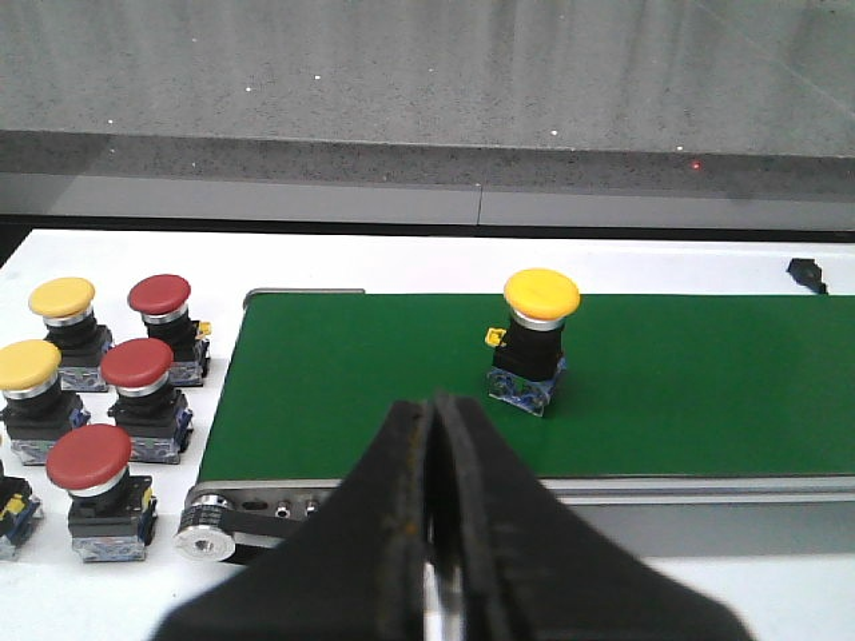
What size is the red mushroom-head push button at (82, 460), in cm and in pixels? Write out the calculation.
Actual span ≈ 3.7 cm
Opposite edges: (47, 460), (128, 460)
Span in the image = 128 - 47 = 81 px
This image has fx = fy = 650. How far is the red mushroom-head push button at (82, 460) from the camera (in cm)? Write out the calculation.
Distance = focal length × actual span / span in the image = 650 × 3.7 / 81 = 29.7 cm
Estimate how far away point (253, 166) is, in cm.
57.7
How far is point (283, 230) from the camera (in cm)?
62.4
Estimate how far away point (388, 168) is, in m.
0.581
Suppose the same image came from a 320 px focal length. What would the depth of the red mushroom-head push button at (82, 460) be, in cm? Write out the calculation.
Distance = focal length × actual span / span in the image = 320 × 3.7 / 81 = 14.6 cm
